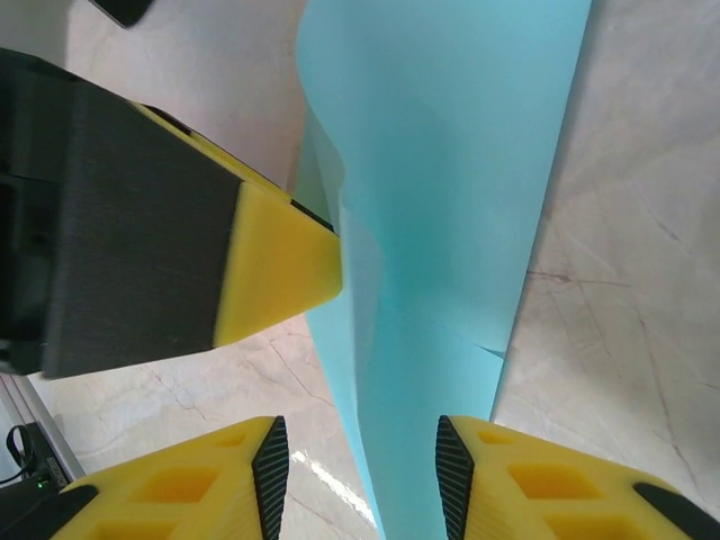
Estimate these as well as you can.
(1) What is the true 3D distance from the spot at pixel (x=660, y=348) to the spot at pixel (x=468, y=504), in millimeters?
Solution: about 59 millimeters
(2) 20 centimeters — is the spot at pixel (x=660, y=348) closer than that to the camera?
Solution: yes
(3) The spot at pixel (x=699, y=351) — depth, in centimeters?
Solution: about 9.1 centimeters
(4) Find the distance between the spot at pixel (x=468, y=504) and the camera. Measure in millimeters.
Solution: about 69 millimeters
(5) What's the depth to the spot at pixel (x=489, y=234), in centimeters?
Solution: about 12.0 centimeters
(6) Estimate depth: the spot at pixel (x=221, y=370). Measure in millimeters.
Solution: about 216 millimeters
